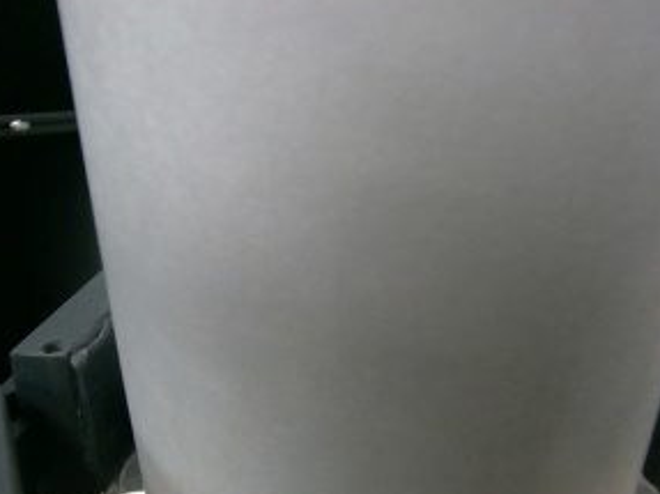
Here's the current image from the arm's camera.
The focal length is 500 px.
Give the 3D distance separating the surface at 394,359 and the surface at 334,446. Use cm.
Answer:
approx 1.1 cm
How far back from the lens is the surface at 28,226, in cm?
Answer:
Depth: 96.2 cm.
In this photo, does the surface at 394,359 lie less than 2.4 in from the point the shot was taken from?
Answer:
Yes
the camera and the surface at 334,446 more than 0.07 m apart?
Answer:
No
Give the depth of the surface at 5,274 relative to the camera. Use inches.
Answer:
Its depth is about 37.1 in.
